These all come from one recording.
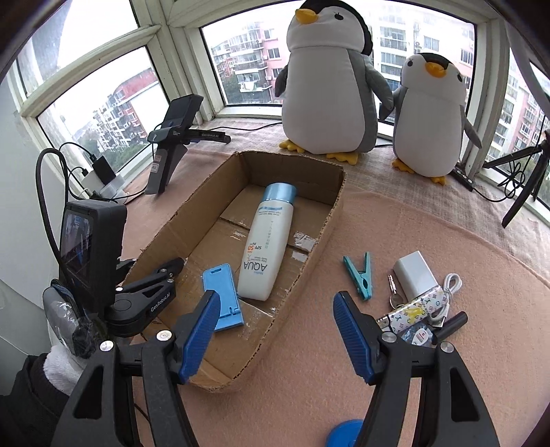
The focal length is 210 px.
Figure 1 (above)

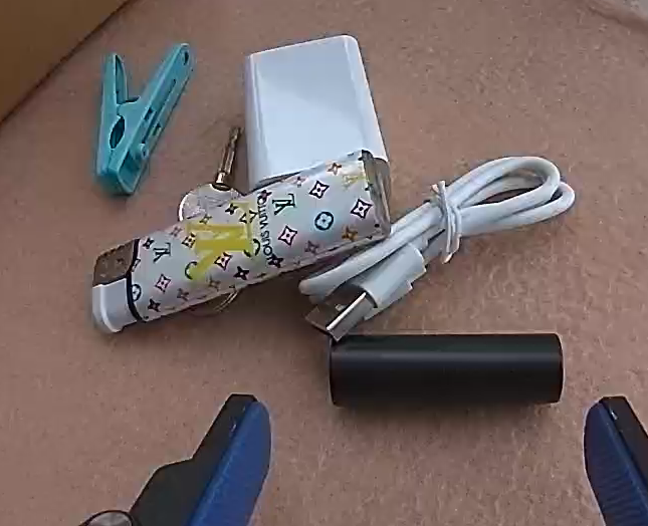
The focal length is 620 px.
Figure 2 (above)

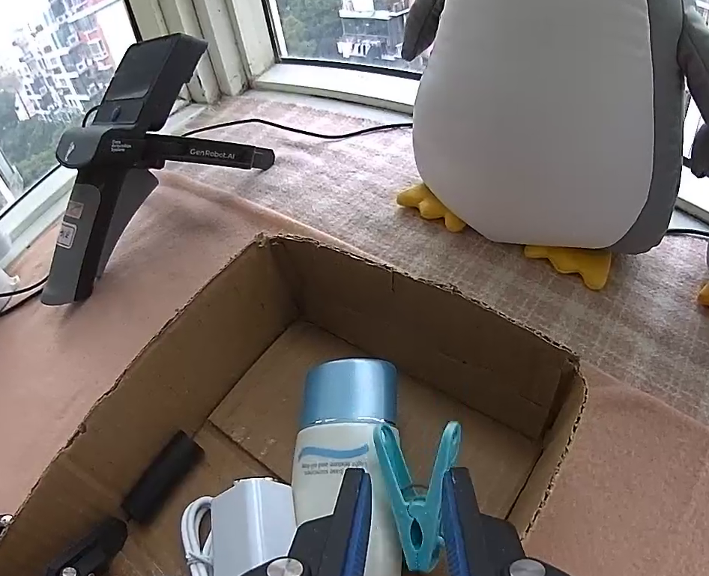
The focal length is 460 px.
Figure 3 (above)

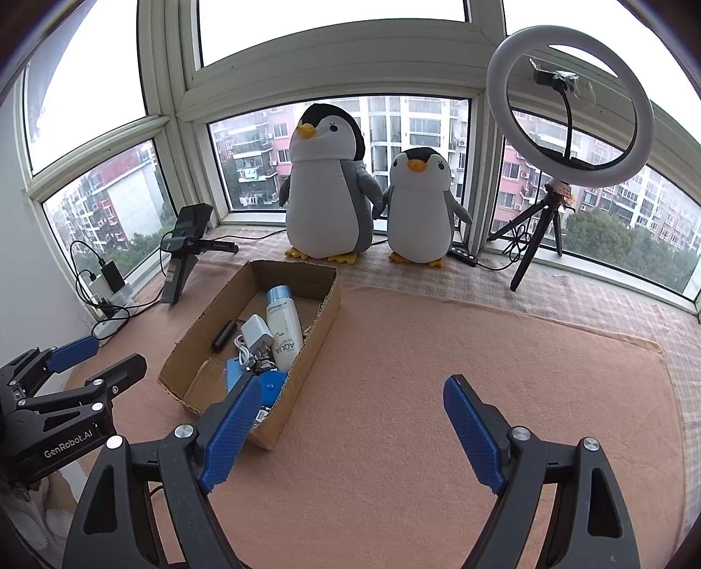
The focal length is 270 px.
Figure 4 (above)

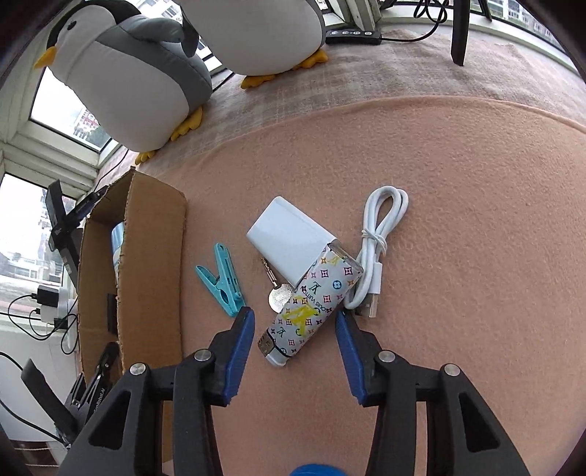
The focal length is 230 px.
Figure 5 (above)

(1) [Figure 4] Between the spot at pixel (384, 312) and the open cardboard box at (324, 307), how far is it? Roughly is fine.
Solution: 110 mm.
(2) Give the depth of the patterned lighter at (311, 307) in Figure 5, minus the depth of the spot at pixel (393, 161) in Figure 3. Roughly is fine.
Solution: -261 mm.
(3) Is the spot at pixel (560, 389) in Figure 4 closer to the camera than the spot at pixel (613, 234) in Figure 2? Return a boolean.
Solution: False
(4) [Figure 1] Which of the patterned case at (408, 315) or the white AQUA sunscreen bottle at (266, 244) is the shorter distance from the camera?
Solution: The patterned case.
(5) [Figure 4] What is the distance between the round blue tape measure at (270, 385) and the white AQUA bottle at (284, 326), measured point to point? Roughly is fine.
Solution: 87 mm.
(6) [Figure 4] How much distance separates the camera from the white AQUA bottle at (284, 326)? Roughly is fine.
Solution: 362 mm.
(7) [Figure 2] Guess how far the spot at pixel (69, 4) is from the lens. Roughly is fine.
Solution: 198 mm.
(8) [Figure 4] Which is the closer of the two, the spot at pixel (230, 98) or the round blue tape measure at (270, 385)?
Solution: The round blue tape measure at (270, 385).
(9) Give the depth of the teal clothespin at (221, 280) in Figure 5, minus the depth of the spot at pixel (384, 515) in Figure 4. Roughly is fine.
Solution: -58 mm.
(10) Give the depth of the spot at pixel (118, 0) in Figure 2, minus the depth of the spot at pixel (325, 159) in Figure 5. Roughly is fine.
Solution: 66 mm.
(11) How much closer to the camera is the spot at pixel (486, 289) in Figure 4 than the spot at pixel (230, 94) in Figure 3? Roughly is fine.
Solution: 94 mm.
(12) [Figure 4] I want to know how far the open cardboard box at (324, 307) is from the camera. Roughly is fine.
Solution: 346 mm.
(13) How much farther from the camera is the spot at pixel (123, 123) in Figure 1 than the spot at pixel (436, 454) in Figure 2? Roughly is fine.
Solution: 275 mm.
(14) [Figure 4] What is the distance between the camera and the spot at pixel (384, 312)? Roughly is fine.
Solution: 415 mm.
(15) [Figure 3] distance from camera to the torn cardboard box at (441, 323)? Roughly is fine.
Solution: 193 mm.
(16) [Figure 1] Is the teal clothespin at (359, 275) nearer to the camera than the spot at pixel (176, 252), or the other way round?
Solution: The teal clothespin at (359, 275).
